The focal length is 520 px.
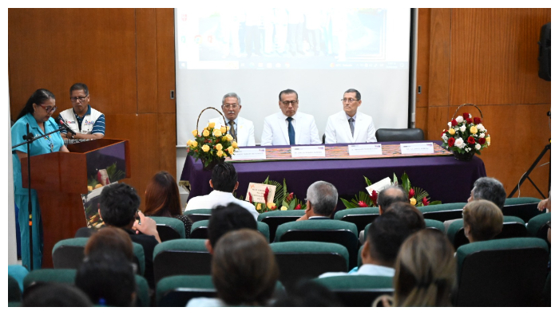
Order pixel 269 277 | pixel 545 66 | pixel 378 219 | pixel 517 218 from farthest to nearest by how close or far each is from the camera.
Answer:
1. pixel 545 66
2. pixel 517 218
3. pixel 378 219
4. pixel 269 277

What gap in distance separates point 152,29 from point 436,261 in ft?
15.4

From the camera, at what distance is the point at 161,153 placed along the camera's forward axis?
575 centimetres

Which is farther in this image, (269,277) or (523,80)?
(523,80)

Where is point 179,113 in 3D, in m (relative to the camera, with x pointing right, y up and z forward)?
(-1.09, 0.48, 5.72)

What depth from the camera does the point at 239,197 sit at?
13.7ft

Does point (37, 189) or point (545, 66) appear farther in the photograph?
point (545, 66)

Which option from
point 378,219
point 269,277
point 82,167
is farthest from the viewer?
point 82,167

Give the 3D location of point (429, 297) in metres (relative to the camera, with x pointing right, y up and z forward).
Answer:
(0.43, -0.41, 1.51)

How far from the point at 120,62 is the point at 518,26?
14.4 feet

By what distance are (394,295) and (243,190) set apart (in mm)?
2682

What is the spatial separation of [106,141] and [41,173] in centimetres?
60

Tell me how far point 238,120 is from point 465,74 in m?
2.61

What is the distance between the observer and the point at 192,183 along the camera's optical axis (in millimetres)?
4227

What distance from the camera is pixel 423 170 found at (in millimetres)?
4340

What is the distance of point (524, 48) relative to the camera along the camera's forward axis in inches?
232

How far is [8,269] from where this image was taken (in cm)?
194

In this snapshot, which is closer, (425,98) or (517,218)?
(517,218)

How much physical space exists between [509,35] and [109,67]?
14.4ft

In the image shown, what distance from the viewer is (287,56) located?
5.73 m

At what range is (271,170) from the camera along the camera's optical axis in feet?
13.6

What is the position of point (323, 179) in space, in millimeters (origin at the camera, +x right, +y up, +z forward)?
(354, -179, 4191)

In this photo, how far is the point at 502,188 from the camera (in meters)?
2.81
